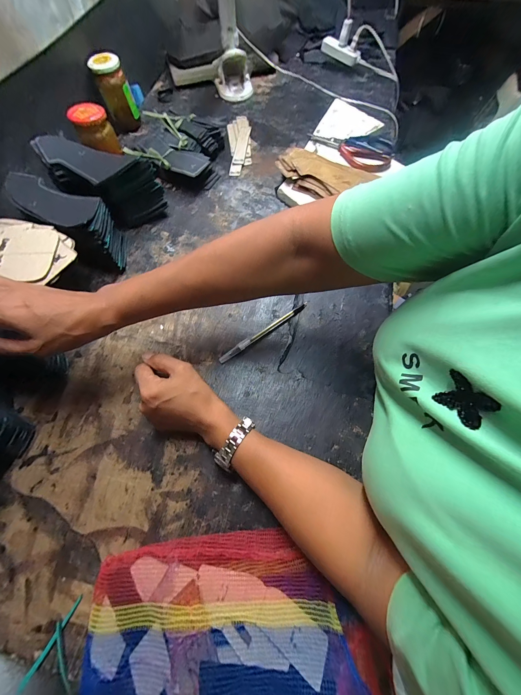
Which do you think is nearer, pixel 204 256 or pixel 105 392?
pixel 204 256

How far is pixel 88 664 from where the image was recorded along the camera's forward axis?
239mm

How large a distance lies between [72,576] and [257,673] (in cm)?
20.9

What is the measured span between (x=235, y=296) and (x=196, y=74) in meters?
0.75

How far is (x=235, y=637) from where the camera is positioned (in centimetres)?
24.6

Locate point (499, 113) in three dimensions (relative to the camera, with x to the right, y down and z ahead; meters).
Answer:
(0.991, -0.973, 1.064)

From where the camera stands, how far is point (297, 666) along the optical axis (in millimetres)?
236

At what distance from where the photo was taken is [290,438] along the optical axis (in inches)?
12.80

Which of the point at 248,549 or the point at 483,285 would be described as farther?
the point at 248,549

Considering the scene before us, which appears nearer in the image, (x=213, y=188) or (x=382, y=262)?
(x=382, y=262)

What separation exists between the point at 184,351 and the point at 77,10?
2.265ft

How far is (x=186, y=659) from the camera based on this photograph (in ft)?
0.77

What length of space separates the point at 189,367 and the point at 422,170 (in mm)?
269

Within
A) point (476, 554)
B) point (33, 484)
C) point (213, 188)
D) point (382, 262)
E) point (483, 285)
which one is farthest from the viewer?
point (213, 188)

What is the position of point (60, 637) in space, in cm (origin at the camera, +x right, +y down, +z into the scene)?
(-19.7, 28.5, 25.2)

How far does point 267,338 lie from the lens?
383mm

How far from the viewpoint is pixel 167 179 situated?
0.52 metres

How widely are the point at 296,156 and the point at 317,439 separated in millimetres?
493

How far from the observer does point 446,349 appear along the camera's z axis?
173 mm

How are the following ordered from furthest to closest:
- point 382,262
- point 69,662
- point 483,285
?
1. point 69,662
2. point 382,262
3. point 483,285

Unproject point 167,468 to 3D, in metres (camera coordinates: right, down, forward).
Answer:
(-0.115, 0.148, 0.315)

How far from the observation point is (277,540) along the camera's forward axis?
276mm

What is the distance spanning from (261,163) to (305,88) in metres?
0.27
